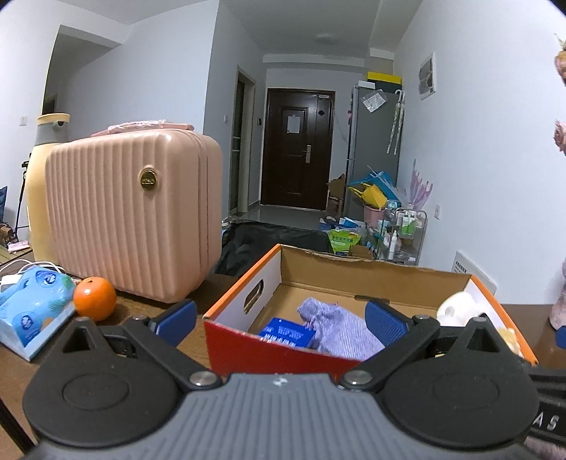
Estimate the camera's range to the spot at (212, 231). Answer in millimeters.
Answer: The depth is 388 millimeters.
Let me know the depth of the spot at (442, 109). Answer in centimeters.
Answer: It's 142.0 centimeters away.
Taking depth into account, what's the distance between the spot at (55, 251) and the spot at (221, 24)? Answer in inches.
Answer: Best guess: 116.9 inches.
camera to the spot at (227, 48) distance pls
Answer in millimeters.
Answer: Depth: 2470 millimeters.
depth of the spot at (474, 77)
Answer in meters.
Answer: It's 0.929 meters away.
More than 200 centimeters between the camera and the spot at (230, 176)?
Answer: Yep.
